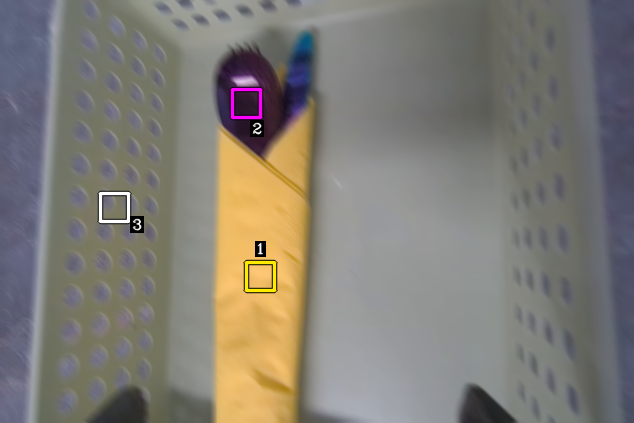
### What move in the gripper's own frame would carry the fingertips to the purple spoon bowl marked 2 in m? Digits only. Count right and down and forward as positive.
(-0.028, -0.042, 0.145)

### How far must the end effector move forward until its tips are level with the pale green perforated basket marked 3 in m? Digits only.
0.118

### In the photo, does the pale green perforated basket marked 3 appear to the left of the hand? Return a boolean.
True

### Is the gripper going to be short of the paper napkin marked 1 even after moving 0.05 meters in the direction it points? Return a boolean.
True

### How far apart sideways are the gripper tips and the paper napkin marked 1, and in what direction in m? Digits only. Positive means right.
-0.020

